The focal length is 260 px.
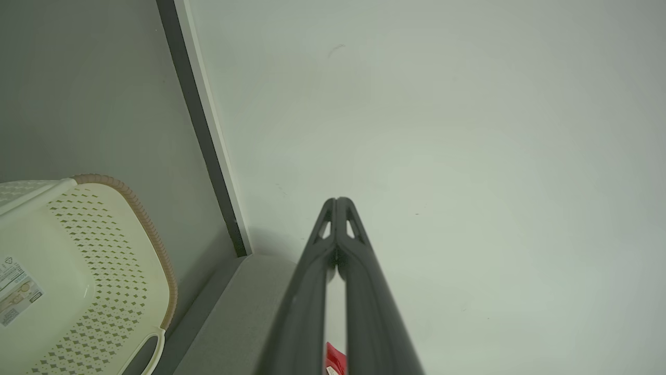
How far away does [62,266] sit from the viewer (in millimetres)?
360

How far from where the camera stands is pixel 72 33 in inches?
13.49

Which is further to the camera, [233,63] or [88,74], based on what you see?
[233,63]

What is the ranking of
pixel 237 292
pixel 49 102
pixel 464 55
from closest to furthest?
1. pixel 49 102
2. pixel 464 55
3. pixel 237 292

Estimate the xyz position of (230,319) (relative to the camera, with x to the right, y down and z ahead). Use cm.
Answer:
(-21.6, 30.1, 54.2)

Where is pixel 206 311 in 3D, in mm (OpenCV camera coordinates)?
(-274, 290, 551)

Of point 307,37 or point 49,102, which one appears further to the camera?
point 307,37

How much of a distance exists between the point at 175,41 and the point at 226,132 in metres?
0.21

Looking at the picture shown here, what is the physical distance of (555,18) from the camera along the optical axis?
0.39m

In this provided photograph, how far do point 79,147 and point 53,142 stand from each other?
0.04 metres

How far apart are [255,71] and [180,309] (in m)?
0.56

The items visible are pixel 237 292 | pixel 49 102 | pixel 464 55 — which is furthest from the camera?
pixel 237 292

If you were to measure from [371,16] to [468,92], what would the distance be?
0.22 metres

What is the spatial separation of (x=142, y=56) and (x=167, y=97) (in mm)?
92

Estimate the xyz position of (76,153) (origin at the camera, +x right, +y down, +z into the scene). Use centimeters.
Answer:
(-38.7, -4.1, 37.1)

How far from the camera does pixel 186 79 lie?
56.2cm

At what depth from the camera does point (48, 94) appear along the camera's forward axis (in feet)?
1.07

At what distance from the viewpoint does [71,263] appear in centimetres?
37.2

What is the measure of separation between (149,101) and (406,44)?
1.655 ft

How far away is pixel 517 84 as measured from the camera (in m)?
0.44

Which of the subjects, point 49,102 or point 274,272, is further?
point 274,272

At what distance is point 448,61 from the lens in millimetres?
454

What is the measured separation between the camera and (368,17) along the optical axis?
0.43m
